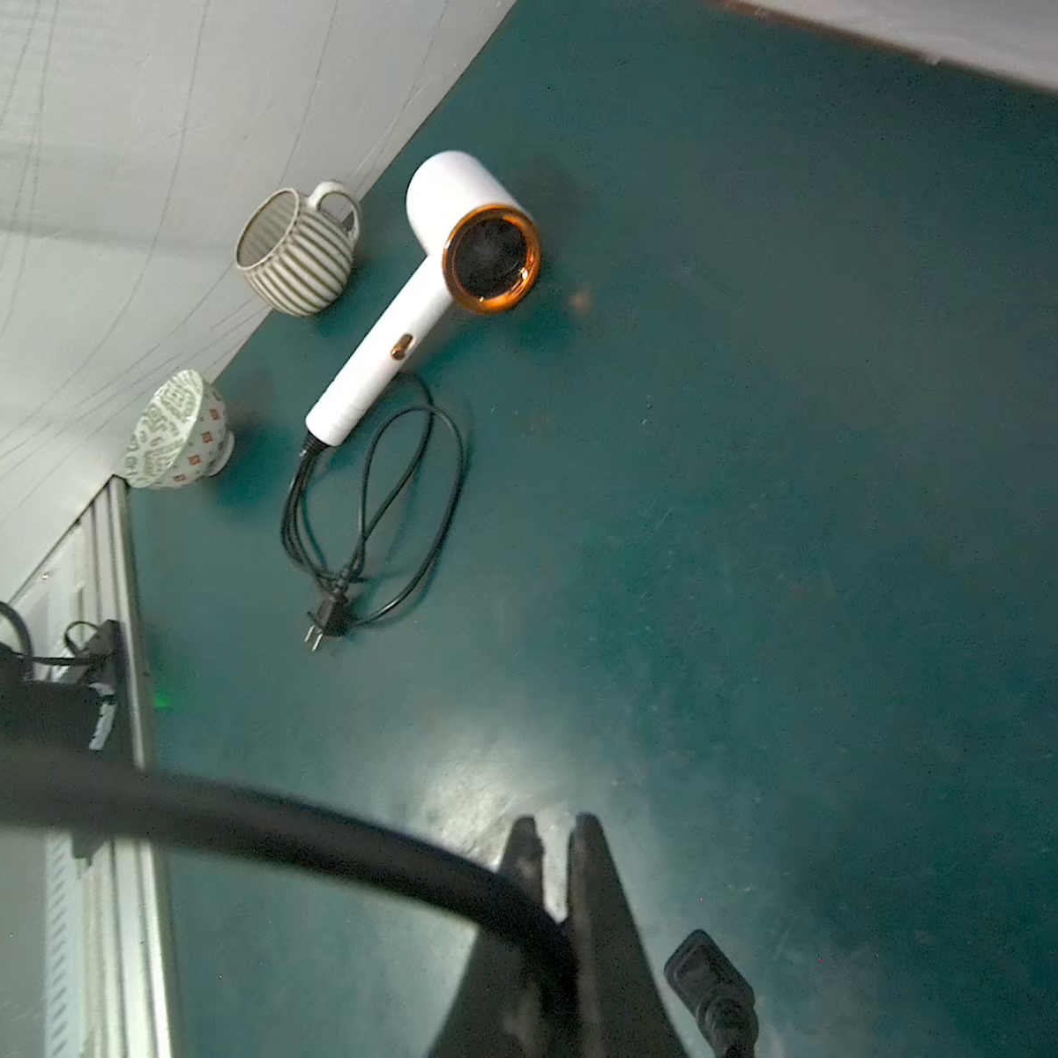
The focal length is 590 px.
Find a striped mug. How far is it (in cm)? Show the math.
Pixel: (294, 244)
Edge pixels: (270, 304), (332, 180)
Span in pixels = sqrt((332 - 270)^2 + (304 - 180)^2) = 139 px
True span ≈ 12.2 cm
Distance from the camera = focal length * true span / span in pixels = 590 * 12.2 / 139 = 51.8 cm
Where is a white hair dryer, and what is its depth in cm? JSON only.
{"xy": [476, 233], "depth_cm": 38.7}
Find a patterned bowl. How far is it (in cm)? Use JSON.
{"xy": [182, 438], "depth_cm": 49.5}
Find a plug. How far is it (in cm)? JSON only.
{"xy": [329, 622], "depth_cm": 39.0}
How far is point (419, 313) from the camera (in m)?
0.410
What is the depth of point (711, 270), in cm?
34.1
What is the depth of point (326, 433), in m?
0.444
